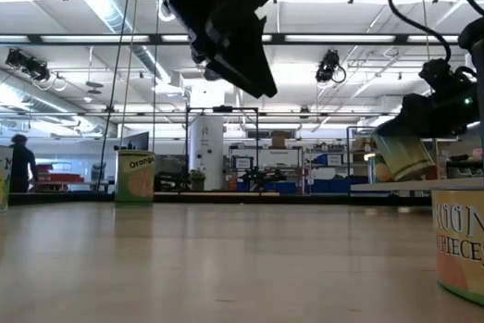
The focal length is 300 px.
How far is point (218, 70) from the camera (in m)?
0.36
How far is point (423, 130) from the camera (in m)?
0.42
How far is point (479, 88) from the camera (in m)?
0.42
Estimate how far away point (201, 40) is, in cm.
37.8
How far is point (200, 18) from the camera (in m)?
0.30
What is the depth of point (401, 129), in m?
0.49
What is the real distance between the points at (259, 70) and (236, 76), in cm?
6.3
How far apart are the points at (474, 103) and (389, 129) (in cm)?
11.8
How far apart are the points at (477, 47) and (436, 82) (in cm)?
6.5
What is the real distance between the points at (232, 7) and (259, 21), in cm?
4.6
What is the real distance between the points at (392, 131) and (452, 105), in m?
0.09
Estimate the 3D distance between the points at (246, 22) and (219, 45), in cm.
9.1
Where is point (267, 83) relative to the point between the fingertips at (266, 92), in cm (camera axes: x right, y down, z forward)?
-0.2, -0.2, -3.3
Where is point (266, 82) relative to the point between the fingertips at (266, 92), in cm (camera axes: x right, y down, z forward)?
-0.4, -0.2, -3.4
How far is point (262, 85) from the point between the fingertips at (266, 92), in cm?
3.6
